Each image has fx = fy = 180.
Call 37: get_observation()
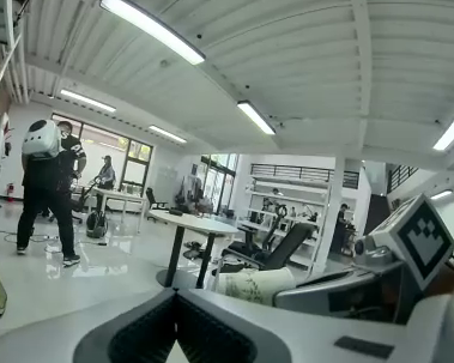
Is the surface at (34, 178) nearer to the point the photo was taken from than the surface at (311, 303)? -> No.
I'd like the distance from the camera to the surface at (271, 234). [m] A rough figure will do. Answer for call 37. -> Around 2.25m.
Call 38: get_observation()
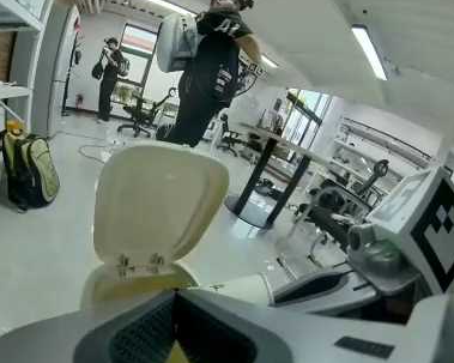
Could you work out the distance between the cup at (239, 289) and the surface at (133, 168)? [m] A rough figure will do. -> It's about 0.17m.
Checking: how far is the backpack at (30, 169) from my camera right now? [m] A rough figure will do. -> That's 0.54m.
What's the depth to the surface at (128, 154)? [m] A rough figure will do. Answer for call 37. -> It's roughly 4.46m from the lens.
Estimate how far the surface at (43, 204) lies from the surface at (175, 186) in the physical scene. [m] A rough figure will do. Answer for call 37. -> My estimate is 3.79m.
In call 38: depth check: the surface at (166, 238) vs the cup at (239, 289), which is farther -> The surface at (166, 238) is deeper.
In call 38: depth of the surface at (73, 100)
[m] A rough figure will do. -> About 3.06m.
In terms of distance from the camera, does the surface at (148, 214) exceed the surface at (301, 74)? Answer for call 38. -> No.
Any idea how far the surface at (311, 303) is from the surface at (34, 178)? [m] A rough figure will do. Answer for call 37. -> 2.02m or so.
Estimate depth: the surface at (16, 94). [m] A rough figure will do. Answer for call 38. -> 0.51m, roughly.
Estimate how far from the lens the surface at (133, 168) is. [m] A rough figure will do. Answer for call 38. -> Roughly 0.18m from the viewpoint.
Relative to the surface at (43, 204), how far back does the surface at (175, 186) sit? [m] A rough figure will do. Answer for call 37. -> Roughly 3.77m.
